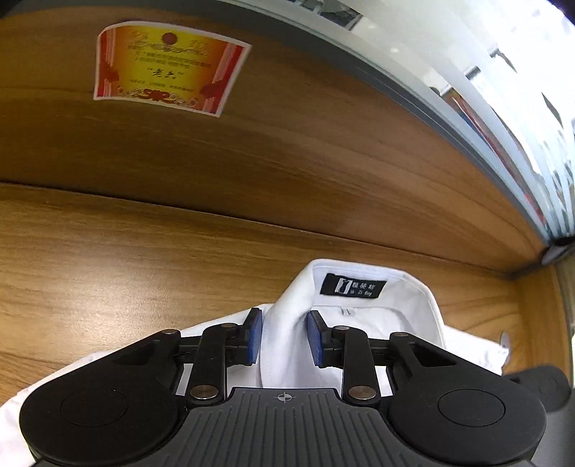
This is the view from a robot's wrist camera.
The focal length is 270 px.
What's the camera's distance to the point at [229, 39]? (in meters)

0.102 m

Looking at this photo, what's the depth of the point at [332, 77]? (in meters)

0.127 m

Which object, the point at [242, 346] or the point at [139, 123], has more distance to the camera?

the point at [139, 123]

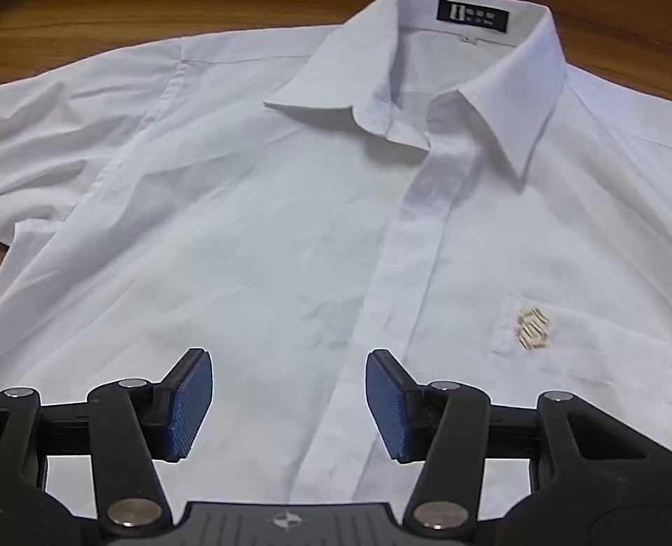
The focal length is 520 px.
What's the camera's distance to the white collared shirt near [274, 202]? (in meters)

0.323 m

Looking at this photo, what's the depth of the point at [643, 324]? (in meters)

0.260 m

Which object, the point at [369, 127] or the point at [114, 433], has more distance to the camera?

the point at [369, 127]

